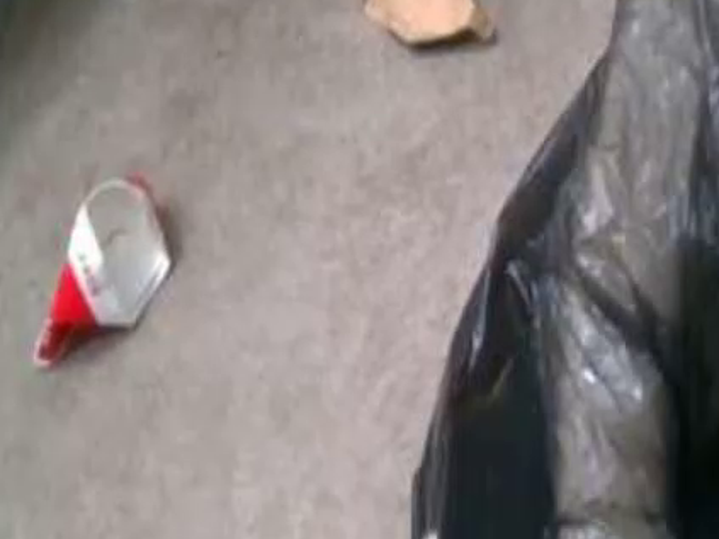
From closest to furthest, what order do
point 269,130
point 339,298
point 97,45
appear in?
point 339,298 → point 269,130 → point 97,45

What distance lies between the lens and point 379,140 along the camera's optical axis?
0.857m

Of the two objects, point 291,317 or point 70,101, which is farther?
point 70,101

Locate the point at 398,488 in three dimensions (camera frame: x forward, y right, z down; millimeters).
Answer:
(620, 30, 123)

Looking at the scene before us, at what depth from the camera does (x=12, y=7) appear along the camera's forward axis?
1.176 meters

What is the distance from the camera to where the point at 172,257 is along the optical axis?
0.832 m

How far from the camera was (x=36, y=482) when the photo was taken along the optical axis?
2.357 feet

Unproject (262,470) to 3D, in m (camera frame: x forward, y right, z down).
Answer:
(0.664, -0.073, 0.119)

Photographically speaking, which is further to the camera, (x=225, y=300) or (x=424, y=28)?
(x=424, y=28)

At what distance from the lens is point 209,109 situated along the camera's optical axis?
95.4cm

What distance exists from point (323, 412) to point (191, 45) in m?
0.483

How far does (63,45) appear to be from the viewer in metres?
1.100

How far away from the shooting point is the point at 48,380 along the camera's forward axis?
781 millimetres

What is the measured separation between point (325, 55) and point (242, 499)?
17.40 inches

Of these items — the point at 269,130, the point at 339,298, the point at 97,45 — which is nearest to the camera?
the point at 339,298

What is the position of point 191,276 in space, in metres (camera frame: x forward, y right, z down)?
(0.810, -0.151, 0.007)

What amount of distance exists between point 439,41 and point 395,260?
258 millimetres

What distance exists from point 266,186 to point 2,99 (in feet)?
1.255

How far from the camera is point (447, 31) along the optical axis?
2.984 ft

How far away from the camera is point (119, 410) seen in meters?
0.738

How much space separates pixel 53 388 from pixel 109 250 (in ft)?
0.337

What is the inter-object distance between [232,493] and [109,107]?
18.32 inches

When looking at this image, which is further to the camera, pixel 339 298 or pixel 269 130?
pixel 269 130
